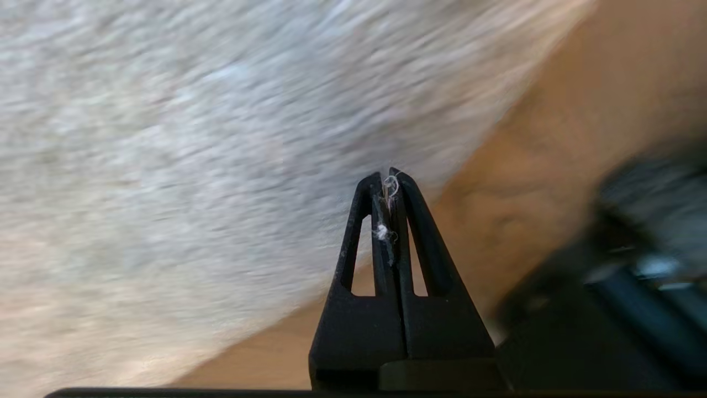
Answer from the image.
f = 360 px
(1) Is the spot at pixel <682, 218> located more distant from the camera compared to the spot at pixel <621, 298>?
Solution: no
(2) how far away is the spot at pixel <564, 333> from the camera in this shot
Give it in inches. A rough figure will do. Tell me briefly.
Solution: Depth: 13in.
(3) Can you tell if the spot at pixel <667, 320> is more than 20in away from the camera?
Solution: no
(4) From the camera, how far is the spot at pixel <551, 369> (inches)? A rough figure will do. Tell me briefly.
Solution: 13in, roughly.
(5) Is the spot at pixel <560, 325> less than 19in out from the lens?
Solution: yes
